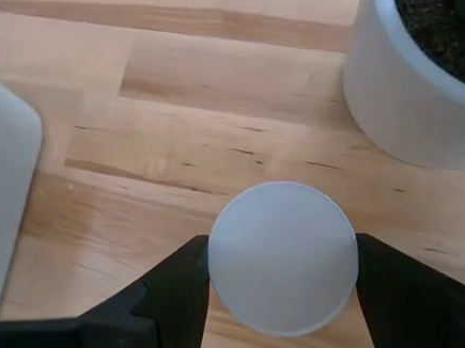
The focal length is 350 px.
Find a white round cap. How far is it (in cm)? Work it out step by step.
Pixel: (282, 243)
Edge pixels: (283, 182), (283, 335)
Apparent span = 335 − 182 = 153 px
Physical span ≈ 4.6 cm
Depth = focal length × physical span ÷ apparent span = 350 × 4.6 ÷ 153 = 10.5 cm
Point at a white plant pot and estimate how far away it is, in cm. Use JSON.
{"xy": [439, 124], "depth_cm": 12.9}
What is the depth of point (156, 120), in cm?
19.7
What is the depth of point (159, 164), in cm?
19.3
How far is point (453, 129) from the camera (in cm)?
12.8
